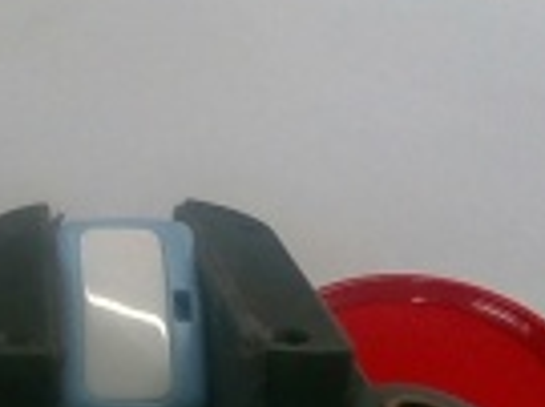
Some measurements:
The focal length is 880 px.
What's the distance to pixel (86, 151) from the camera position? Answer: 30.6 cm.
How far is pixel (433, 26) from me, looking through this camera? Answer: 35.4 cm.
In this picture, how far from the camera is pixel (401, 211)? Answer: 27.5 cm.
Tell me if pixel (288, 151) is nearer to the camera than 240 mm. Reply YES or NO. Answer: NO.
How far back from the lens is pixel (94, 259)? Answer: 9.0 cm.
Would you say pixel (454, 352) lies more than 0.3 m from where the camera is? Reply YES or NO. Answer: NO.
